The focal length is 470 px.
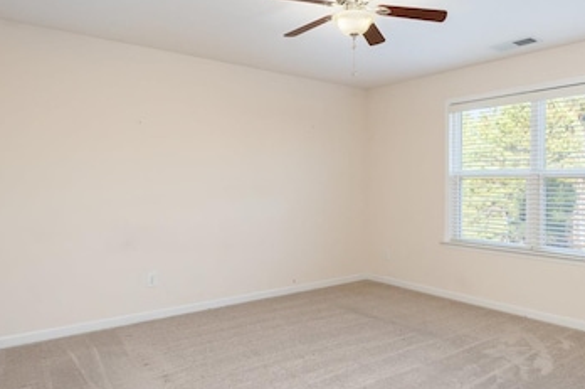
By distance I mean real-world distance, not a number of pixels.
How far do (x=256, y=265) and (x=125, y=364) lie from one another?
1.96 meters

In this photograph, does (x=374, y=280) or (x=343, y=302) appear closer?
(x=343, y=302)

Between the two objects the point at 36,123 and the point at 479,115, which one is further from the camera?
the point at 479,115

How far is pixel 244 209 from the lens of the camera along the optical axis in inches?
201

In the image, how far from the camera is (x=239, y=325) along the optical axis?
14.0ft

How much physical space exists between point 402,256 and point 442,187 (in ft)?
3.42

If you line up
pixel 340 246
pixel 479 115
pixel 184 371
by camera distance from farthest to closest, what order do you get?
1. pixel 340 246
2. pixel 479 115
3. pixel 184 371

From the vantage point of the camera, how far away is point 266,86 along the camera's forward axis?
17.2ft

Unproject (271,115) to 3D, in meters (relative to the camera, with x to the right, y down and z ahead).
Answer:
(-0.21, -0.89, 5.28)

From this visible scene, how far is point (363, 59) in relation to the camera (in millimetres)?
4612

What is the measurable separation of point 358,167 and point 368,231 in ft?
2.79

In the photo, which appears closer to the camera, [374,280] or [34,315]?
[34,315]

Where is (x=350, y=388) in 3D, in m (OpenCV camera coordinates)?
(0.37, 1.20, 2.91)

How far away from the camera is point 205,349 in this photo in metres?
3.69

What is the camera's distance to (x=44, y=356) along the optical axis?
12.0ft

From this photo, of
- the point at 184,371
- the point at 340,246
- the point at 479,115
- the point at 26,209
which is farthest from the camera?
the point at 340,246

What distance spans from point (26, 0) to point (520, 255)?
14.9 ft

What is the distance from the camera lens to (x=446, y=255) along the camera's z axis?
5075 millimetres

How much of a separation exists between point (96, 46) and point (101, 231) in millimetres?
1598

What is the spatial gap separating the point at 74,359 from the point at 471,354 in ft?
9.44

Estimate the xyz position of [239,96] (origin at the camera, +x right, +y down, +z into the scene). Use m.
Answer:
(-0.53, -1.04, 5.05)

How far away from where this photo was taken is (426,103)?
5.28 m

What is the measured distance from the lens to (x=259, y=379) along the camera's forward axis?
3.10 m
